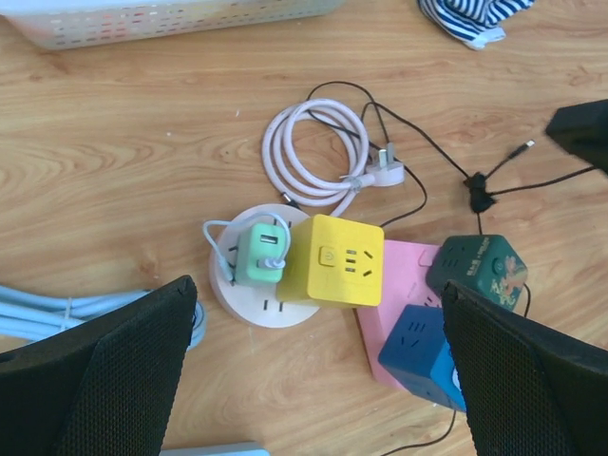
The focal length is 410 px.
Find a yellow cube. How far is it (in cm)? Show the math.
Position in the image: (334, 261)
Opposite edges: (288, 255), (382, 269)
Apparent span = √((382 - 288)² + (269 - 255)²) = 95 px
Actual span ≈ 6.9 cm
Distance from the camera = focal length · actual span / apparent span = 410 · 6.9 / 95 = 29.8 cm
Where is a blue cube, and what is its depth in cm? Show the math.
Position in the image: (415, 358)
Opposite edges: (404, 309), (425, 398)
Apparent span = √((425 - 404)² + (398 - 309)²) = 91 px
Actual span ≈ 7.3 cm
Distance from the camera = focal length · actual span / apparent span = 410 · 7.3 / 91 = 32.9 cm
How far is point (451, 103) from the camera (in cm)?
48.1
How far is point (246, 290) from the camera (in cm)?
31.5
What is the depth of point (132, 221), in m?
0.320
